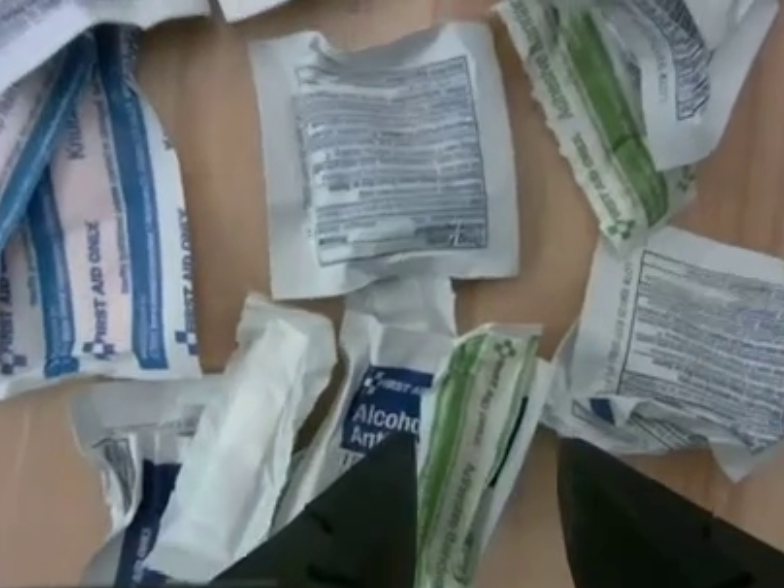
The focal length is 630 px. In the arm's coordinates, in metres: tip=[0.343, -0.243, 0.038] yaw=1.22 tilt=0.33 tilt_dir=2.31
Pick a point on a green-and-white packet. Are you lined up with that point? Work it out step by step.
Green-and-white packet: at (472, 455)
Spot straight below the gripper: (481, 449)
Gap right in the image ~ -0.002 m
Gap up in the image ~ -0.002 m
Image right, in the arm's axes = (cos(yaw), sin(yaw)) = (cos(1.22), sin(1.22)) = (0.344, 0.939)
Image up, in the arm's axes = (-sin(yaw), cos(yaw)) = (-0.939, 0.344)
Move = gap right * image right + gap up * image up = -0.002 * (0.344, 0.939) + (-0.002) * (-0.939, 0.344) = (0.001, -0.003) m
Goal = tip + move = (0.343, -0.243) + (0.001, -0.003) = (0.344, -0.246) m
Length of the move = sqrt(0.001**2 + (-0.003)**2) = 0.003 m
Lined up (within 0.02 m)? 0.003 < 0.02, so yes
